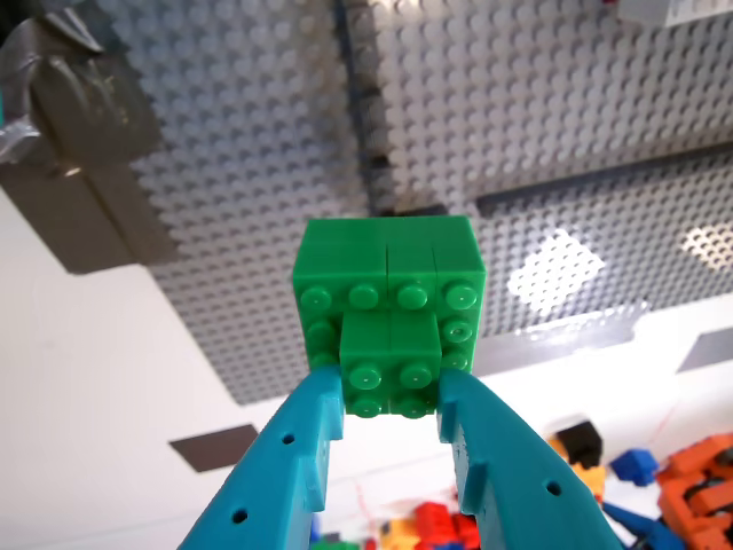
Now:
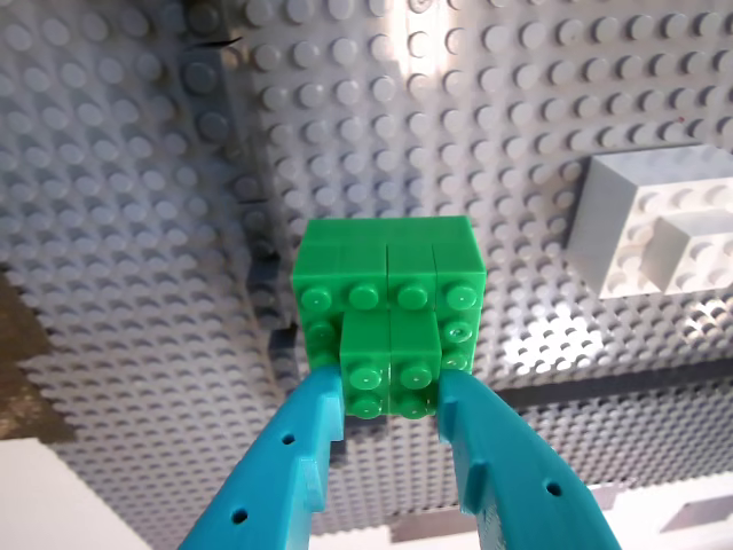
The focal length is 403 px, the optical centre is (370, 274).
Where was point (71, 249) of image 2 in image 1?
[187, 25]
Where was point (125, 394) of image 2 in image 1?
[222, 199]
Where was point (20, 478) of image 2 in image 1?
[120, 315]
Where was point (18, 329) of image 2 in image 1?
[136, 122]
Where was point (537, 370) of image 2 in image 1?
[572, 157]
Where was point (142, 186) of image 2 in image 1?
out of view
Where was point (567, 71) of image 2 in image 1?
out of view
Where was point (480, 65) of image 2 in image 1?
out of view
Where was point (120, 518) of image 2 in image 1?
[208, 358]
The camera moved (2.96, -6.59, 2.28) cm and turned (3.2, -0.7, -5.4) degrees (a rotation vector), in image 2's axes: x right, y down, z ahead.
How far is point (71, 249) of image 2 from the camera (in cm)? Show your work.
In image 1: (187, 25)
Lens distortion: small
Without the rotation = (187, 25) rotated by (-3.2, 0.7, 5.4) degrees = (221, 41)
Parallax in y = 41 - 249 = -208 px
Pixels from centre = 41 - 274 = -233 px
Depth = (focal length · move down - pixels from centre · move ahead) / parallax = (403 · (-6.59) - (-233) · 2.28) / (-208) = (-2655.77 - (-531.24)) / (-208) = -2124.53 / (-208) = 10.2 cm
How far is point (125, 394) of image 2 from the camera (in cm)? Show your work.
In image 1: (222, 199)
Lens distortion: small
Without the rotation = (222, 199) rotated by (-3.2, 0.7, 5.4) degrees = (235, 209)
Parallax in y = 209 - 394 = -185 px
Pixels from centre = 209 - 274 = -65 px
Depth = (focal length · move down - pixels from centre · move ahead) / parallax = (403 · (-6.59) - (-65) · 2.28) / (-185) = (-2655.77 - (-148.2)) / (-185) = -2507.57 / (-185) = 13.6 cm
